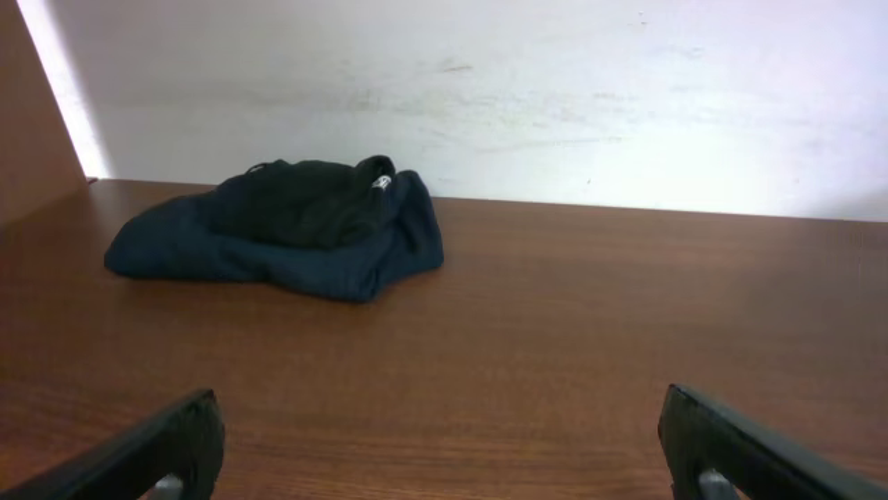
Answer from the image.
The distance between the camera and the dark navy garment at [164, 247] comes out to 41.1 centimetres.
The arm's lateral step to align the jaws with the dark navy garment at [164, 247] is 25.8 centimetres left.
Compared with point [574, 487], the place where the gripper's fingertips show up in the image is higher.
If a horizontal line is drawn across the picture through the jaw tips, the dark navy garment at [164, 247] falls above it.
